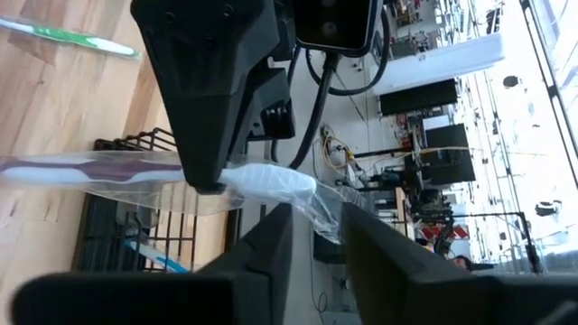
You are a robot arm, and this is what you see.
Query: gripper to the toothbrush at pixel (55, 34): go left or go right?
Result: left
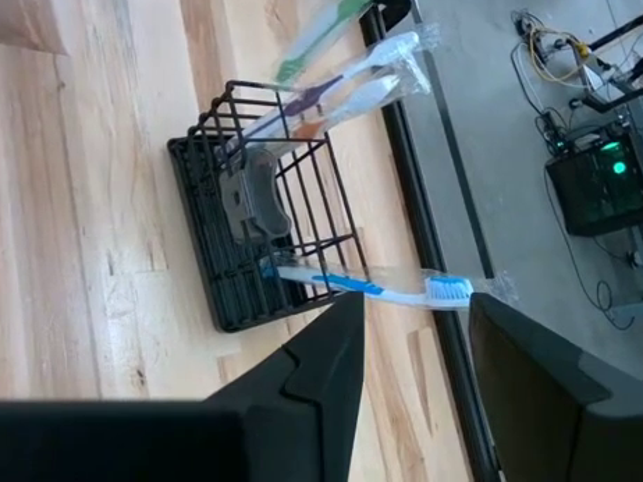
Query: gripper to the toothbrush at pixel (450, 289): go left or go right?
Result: right
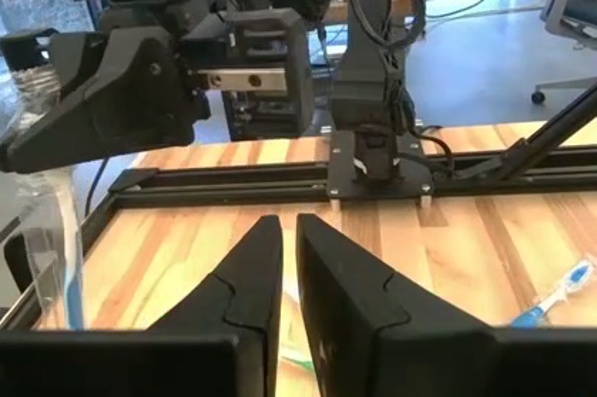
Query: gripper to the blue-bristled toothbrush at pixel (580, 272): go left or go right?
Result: right
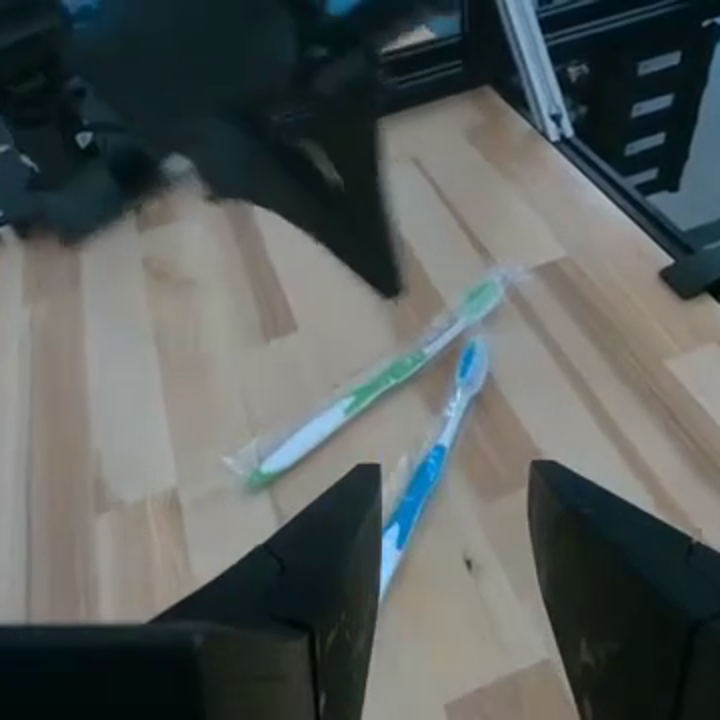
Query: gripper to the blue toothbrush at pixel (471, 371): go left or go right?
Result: right
